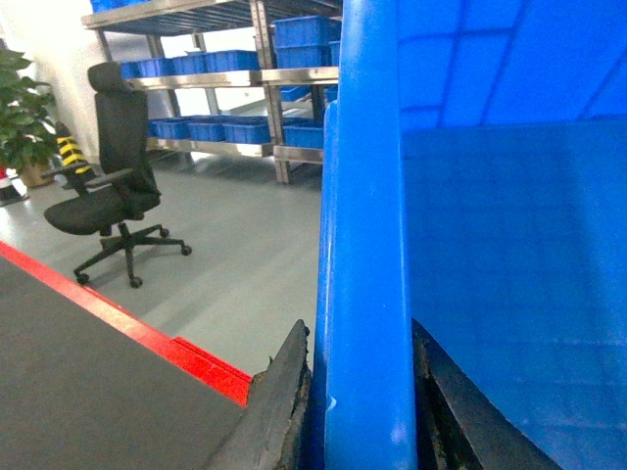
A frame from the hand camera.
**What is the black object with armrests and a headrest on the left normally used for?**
It is normally used for sitting on, such as at a desk.

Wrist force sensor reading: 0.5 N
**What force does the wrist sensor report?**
0.5 N

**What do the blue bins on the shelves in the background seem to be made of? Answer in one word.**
Plastic

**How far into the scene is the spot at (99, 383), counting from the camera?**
496 mm

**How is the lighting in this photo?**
The scene is evenly lit and bright enough to see the room clearly.

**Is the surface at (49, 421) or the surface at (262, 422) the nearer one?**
The surface at (262, 422)

